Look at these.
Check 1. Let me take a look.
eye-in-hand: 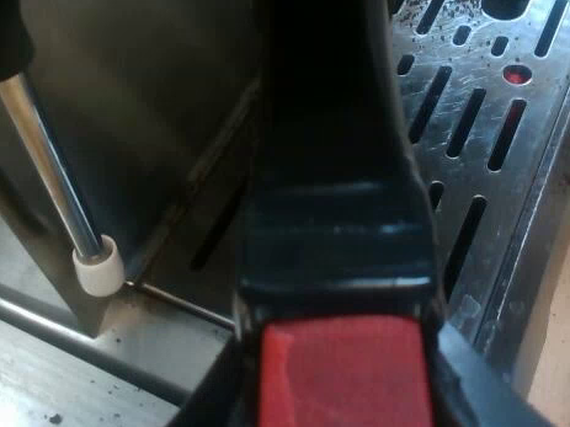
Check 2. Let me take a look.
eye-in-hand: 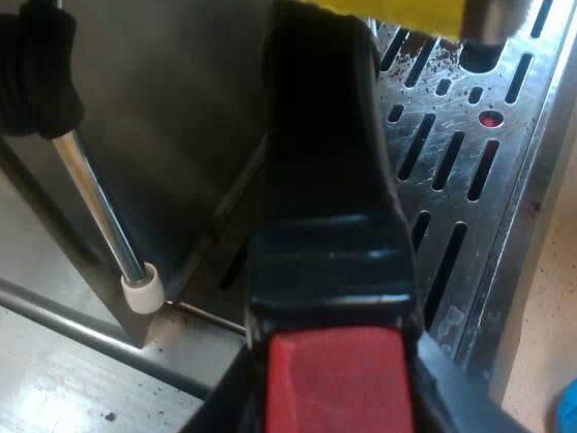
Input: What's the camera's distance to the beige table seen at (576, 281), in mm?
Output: ~303 millimeters.
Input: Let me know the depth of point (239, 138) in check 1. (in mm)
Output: ~288 millimeters.
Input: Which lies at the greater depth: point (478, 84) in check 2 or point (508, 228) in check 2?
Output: Point (478, 84) in check 2.
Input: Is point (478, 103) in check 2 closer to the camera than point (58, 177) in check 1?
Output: No.
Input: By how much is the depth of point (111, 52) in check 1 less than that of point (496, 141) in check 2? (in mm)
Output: 86 millimeters.
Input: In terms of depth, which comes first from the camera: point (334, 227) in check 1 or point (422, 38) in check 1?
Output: Point (334, 227) in check 1.
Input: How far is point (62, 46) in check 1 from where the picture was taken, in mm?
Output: ~184 millimeters.
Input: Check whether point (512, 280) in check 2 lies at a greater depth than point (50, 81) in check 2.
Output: Yes.
